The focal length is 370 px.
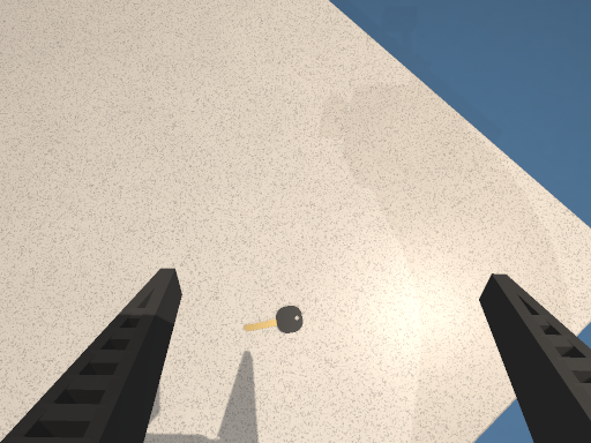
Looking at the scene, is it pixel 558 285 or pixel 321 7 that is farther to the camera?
pixel 321 7

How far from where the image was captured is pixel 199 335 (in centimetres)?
33.6

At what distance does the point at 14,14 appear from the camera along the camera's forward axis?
1.506ft

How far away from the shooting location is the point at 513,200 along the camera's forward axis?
0.36m

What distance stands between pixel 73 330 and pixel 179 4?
386 mm

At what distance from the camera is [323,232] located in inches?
14.16

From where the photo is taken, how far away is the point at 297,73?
41.6 cm

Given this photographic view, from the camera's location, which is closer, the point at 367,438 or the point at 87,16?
the point at 367,438

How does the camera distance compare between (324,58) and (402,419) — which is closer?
(402,419)

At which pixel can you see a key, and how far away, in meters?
[282,321], 0.333 meters

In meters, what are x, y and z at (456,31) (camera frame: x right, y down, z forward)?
(0.638, -0.752, 1.480)

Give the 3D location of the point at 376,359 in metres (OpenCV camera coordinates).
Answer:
(0.070, 0.119, 0.324)

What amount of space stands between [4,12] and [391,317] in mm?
577

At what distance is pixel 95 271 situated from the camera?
0.36 m

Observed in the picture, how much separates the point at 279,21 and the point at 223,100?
124 mm

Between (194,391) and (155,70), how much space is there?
0.34 m

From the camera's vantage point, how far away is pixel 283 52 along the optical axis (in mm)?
426

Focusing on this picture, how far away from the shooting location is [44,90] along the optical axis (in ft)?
1.39
